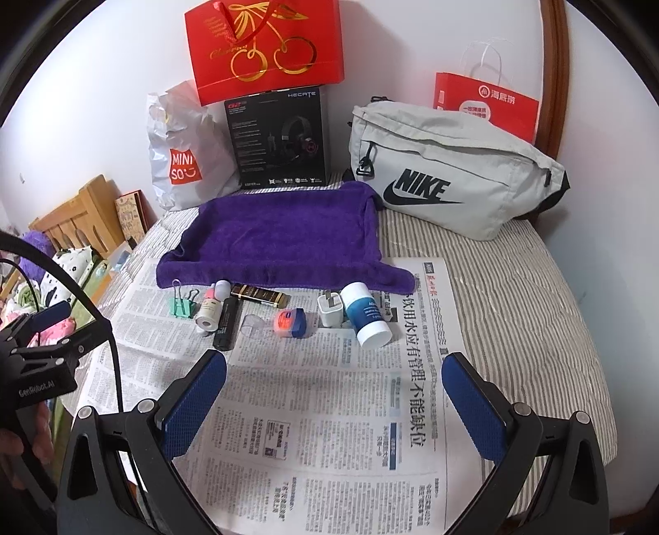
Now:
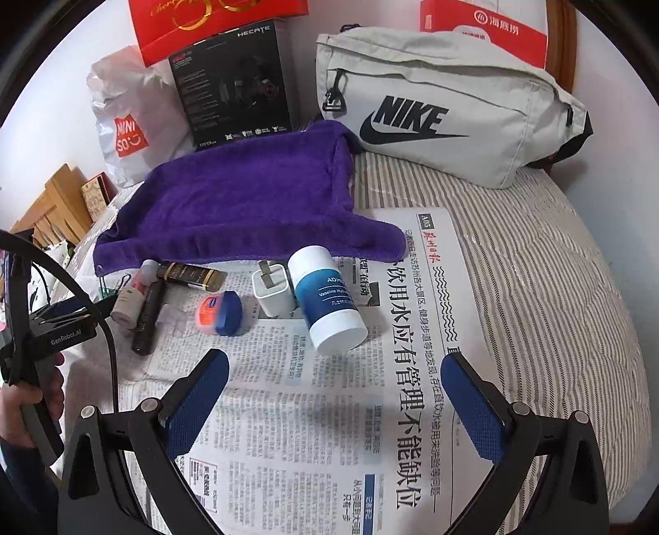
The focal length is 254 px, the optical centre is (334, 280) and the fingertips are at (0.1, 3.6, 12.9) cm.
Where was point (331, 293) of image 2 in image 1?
[371, 311]
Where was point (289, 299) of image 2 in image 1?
[341, 315]
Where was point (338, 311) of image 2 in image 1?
[375, 321]
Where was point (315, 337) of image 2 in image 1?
[361, 338]
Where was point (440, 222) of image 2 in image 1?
[438, 268]
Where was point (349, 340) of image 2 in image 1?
[381, 339]
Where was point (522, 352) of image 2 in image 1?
[490, 353]
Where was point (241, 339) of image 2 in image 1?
[307, 340]
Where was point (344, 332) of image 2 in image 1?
[379, 333]
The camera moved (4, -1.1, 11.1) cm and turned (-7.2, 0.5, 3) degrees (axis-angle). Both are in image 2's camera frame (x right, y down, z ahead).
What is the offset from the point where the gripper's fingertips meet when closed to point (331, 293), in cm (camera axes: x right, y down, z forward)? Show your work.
Match in image 1: (371, 311)
Lens distortion: small
Corrected for the turn = (371, 311) rotated by (7.2, -0.5, -3) degrees = (369, 277)
Parallax in x = 369 - 331 = 38 px
Pixels from centre = 369 - 334 = 35 px
Depth = (focal length * move right - pixels from centre * move ahead) / parallax = (254 * 4 - 35 * 11.1) / 38 = (1016 - 388.5) / 38 = 627.5 / 38 = 16.5 cm
Right of the camera = (x - centre x) * depth / focal length = (331 - 334) * 16.5 / 254 = -0.2 cm
Down from the camera = (y - centre y) * depth / focal length = (293 - 280) * 16.5 / 254 = 0.8 cm
Offset = (right, down, depth) - fingertips = (-0.2, 0.8, 16.5) - (0.1, 3.6, 12.9) = (-0.3, -2.8, 3.6) cm
Between the fingers? no
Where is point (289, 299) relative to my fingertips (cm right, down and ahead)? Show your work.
Match in image 1: (341, 315)
Lens distortion: small
Corrected for the turn = (341, 315) rotated by (7.2, -0.5, -3) degrees = (340, 283)
Parallax in x = 340 - 289 = 51 px
Pixels from centre = 340 - 334 = 6 px
Depth = (focal length * move right - pixels from centre * move ahead) / parallax = (254 * 4 - 6 * 11.1) / 51 = (1016 - 66.6) / 51 = 949.4 / 51 = 18.6 cm
Right of the camera = (x - centre x) * depth / focal length = (289 - 334) * 18.6 / 254 = -3.3 cm
Down from the camera = (y - centre y) * depth / focal length = (299 - 280) * 18.6 / 254 = 1.4 cm
Offset = (right, down, depth) - fingertips = (-3.3, 1.4, 18.6) - (0.1, 3.6, 12.9) = (-3.4, -2.2, 5.7) cm
Between the fingers? no
